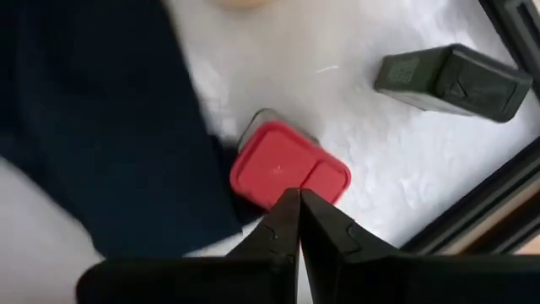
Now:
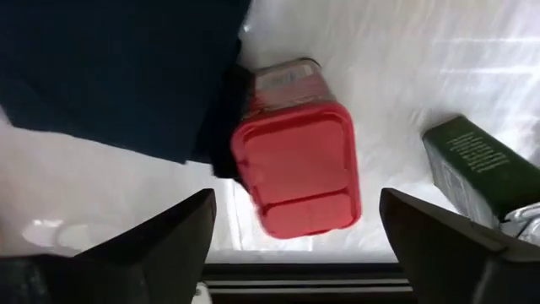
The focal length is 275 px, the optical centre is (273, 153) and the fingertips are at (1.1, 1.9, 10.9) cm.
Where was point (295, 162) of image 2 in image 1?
[275, 169]
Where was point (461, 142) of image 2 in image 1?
[393, 73]
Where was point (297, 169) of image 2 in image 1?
[280, 172]
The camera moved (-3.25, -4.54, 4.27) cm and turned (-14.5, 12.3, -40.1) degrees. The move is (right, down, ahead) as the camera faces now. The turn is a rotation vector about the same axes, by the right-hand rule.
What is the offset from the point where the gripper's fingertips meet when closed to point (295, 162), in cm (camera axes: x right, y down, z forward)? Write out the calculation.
Match in image 1: (275, 169)
Lens distortion: small
Corrected for the turn = (275, 169) rotated by (14.5, -12.3, 40.1) degrees = (232, 81)
Disparity in y = 81 - 162 = -81 px
Pixels from centre = 81 - 153 = -72 px
Depth = (focal length · move down - pixels from centre · move ahead) / disparity = (275 · (-4.54) - (-72) · 4.27) / (-81) = (-1248.5 - (-307.44)) / (-81) = -941.06 / (-81) = 11.6 cm
Right of the camera = (x - centre x) · depth / focal length = (295 - 273) · 11.6 / 275 = 0.9 cm
Down from the camera = (y - centre y) · depth / focal length = (162 - 153) · 11.6 / 275 = 0.4 cm
Offset = (right, down, depth) - fingertips = (0.9, 0.4, 11.6) - (1.1, 1.9, 10.9) = (-0.2, -1.5, 0.7) cm
Would the fingertips close on that exact spot? maybe
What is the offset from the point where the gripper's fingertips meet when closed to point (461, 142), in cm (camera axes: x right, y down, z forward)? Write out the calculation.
Match in image 1: (393, 73)
Lens distortion: small
Corrected for the turn = (393, 73) rotated by (14.5, -12.3, 40.1) degrees = (382, 86)
Disparity in x = 382 - 461 = -79 px
Pixels from centre = 382 - 273 = 109 px
Depth = (focal length · move right - pixels from centre · move ahead) / disparity = (275 · (-3.25) - 109 · 4.27) / (-79) = (-893.75 - 465.43) / (-79) = -1359.18 / (-79) = 17.2 cm
Right of the camera = (x - centre x) · depth / focal length = (461 - 273) · 17.2 / 275 = 11.8 cm
Down from the camera = (y - centre y) · depth / focal length = (142 - 153) · 17.2 / 275 = -0.7 cm
Offset = (right, down, depth) - fingertips = (11.8, -0.7, 17.2) - (1.1, 1.9, 10.9) = (10.7, -2.6, 6.3) cm
Would the fingertips close on that exact spot? no
